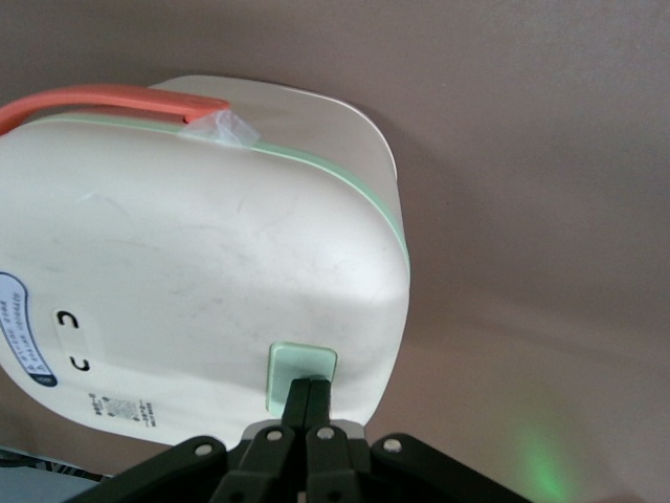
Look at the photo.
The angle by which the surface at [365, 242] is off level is 44°.
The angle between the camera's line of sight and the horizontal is 57°.
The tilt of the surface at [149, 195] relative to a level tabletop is 34°.
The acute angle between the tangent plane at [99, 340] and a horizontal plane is 1°.
